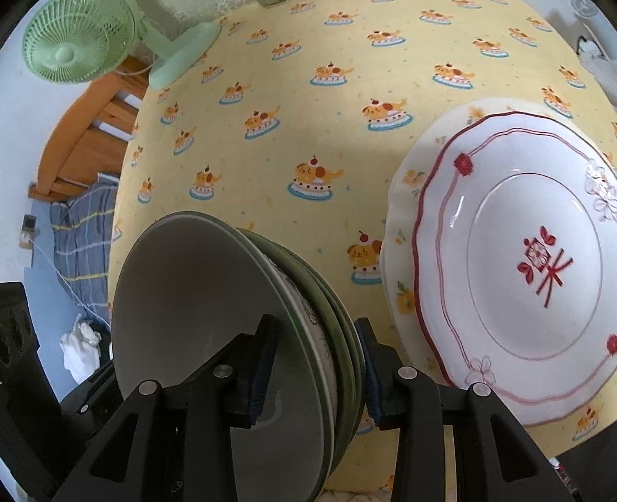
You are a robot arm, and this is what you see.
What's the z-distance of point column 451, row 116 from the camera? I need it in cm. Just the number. 11.9
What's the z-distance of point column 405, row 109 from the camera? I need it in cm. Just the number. 17.1
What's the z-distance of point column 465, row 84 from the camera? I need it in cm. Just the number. 15.3
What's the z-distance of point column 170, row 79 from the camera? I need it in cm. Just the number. 31.1
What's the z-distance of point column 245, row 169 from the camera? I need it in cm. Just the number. 21.6
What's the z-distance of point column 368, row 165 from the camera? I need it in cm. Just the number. 17.6
